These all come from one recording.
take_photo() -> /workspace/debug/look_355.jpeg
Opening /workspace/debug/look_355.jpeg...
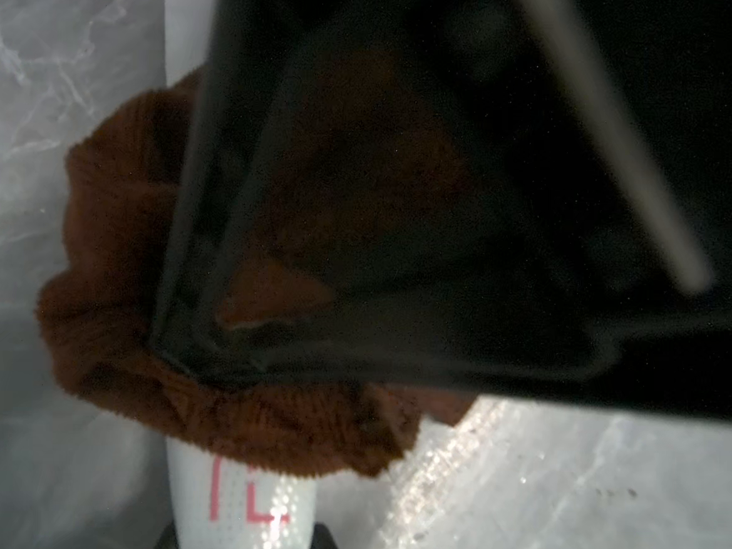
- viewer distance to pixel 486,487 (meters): 0.114
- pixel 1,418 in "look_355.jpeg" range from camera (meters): 0.085
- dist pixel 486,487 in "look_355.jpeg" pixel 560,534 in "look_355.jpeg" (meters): 0.020
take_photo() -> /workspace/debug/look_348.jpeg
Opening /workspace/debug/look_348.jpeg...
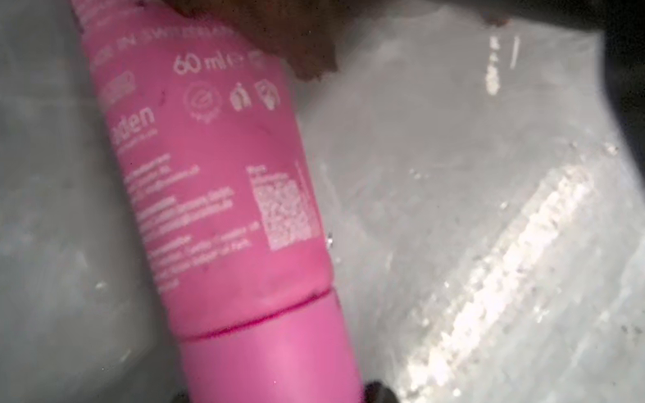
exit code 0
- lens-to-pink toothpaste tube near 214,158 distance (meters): 0.092
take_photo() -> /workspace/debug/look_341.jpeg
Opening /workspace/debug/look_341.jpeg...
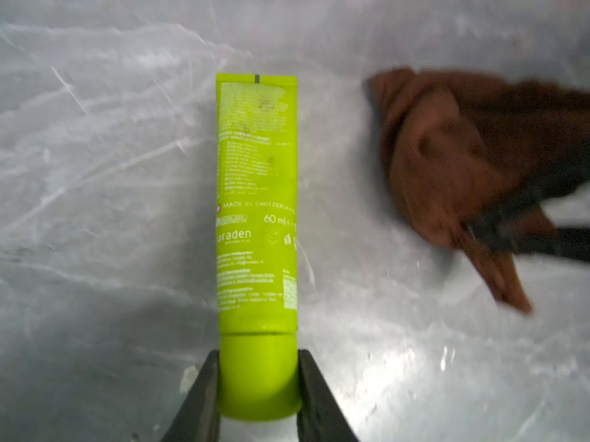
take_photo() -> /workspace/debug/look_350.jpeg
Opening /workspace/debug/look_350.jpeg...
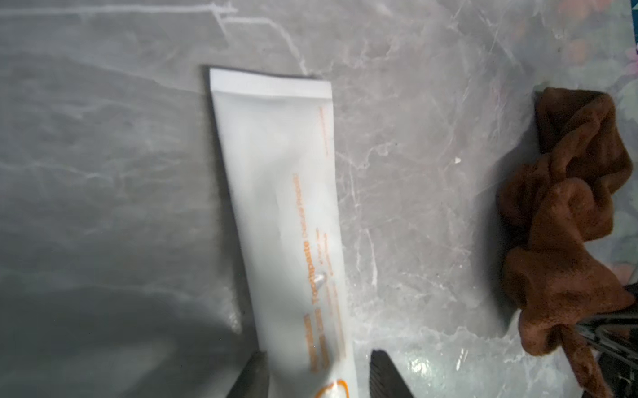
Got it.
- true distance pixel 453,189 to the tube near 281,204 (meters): 0.116
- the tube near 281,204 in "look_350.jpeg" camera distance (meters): 0.116
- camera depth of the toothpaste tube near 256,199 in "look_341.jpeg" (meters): 0.098
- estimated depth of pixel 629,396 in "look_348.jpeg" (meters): 0.123
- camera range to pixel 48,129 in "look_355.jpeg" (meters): 0.105
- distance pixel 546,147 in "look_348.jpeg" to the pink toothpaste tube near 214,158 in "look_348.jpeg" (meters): 0.074
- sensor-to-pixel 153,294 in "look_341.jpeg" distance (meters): 0.135
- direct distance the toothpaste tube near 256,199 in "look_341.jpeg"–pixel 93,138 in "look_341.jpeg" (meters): 0.142
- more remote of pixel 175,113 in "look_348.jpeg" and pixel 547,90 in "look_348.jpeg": pixel 547,90 in "look_348.jpeg"
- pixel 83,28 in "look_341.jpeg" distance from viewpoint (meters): 0.178
